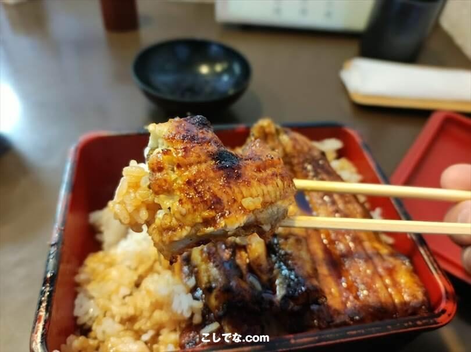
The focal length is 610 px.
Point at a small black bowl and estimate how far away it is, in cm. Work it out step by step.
Pixel: (192, 75)
Edges: (132, 71), (249, 78)
Span in the image = sqrt((249 - 132)^2 + (78 - 71)^2) = 117 px
Actual span ≈ 10.6 cm
Distance = focal length * actual span / span in the image = 610 * 10.6 / 117 = 55.3 cm
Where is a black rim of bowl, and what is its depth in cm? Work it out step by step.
Pixel: (188, 100)
Edges: (132, 70), (250, 72)
Span in the image = sqrt((250 - 132)^2 + (72 - 70)^2) = 118 px
Actual span ≈ 9.9 cm
Distance = focal length * actual span / span in the image = 610 * 9.9 / 118 = 51.2 cm
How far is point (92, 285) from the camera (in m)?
0.392
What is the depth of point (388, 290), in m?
0.380
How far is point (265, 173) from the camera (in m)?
0.340
